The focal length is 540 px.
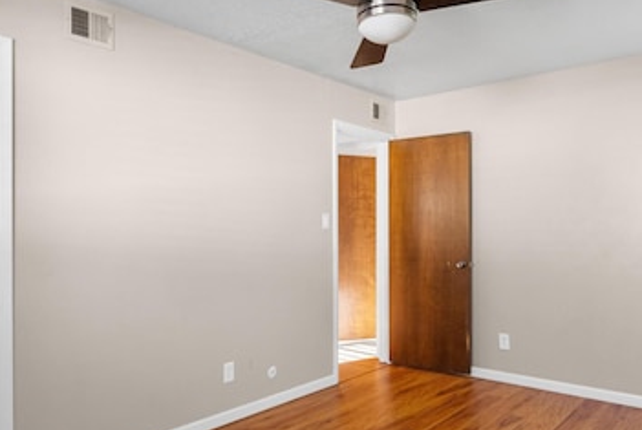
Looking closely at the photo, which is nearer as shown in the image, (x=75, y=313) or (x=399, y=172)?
(x=75, y=313)

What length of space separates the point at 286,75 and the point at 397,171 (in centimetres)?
149

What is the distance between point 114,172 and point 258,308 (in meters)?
1.35

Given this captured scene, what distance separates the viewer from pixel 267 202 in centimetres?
376

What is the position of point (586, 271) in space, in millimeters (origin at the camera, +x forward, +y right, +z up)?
(3952, 1954, -423)

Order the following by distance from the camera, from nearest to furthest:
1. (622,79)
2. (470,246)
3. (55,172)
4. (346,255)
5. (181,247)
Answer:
(55,172)
(181,247)
(622,79)
(470,246)
(346,255)

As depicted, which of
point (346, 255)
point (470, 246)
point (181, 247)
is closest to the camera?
point (181, 247)

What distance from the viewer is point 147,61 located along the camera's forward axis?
304 centimetres

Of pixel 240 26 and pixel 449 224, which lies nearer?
pixel 240 26

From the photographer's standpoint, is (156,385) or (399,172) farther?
(399,172)

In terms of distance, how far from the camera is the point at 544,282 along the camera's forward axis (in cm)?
415

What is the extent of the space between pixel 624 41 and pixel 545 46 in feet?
1.54

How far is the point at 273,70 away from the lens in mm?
3823

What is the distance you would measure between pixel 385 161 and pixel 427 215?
0.66m

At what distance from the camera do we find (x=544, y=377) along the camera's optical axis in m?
4.12

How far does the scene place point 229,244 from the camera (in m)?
3.47

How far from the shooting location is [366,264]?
616 centimetres

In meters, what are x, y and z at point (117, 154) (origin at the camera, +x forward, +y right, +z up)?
(2.89, -1.09, 0.32)

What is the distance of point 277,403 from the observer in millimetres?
3735

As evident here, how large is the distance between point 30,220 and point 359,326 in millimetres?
4205

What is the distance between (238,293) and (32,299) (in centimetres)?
129

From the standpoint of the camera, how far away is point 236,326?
3.50 m

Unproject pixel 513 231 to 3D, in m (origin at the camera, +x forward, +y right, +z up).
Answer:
(4.32, 1.54, -0.14)
